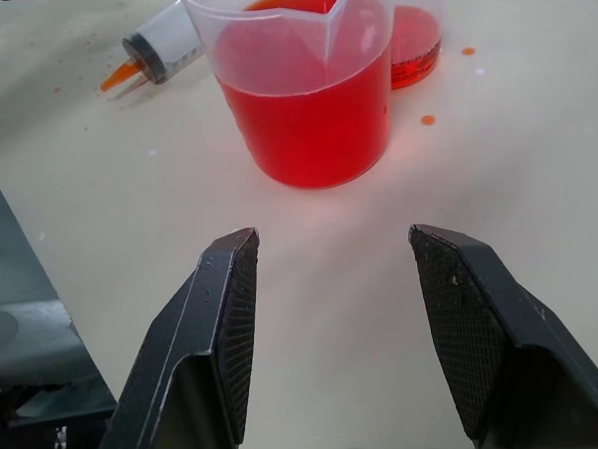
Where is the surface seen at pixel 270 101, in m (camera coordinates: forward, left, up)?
(0.174, 0.013, 0.055)

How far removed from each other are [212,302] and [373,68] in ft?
0.471

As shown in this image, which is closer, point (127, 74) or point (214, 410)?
point (214, 410)

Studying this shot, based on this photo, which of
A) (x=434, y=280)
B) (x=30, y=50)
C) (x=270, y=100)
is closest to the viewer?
(x=434, y=280)

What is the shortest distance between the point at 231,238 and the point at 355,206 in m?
0.122

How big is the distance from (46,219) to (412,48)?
25.0 centimetres

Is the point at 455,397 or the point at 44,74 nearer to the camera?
the point at 455,397

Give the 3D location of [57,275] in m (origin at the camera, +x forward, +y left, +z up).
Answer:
(0.220, 0.138, -0.029)

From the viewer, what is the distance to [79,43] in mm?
353

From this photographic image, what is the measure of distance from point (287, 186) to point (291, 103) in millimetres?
56

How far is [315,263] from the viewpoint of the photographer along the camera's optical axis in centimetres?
18.4

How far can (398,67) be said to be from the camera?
235 mm

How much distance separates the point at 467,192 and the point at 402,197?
3.1 centimetres

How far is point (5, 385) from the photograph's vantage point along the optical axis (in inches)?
13.94

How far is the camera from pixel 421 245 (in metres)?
0.096

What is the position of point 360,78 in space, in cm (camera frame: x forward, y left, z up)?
(17.1, -2.7, 6.4)

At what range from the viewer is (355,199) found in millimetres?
203

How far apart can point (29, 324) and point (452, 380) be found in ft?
1.372

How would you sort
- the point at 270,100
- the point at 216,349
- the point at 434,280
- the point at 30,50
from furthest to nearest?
the point at 30,50
the point at 270,100
the point at 434,280
the point at 216,349

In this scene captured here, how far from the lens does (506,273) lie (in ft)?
0.230

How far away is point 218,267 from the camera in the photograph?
0.240 feet

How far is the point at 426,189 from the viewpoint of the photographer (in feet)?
0.652

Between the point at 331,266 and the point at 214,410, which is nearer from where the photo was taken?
the point at 214,410
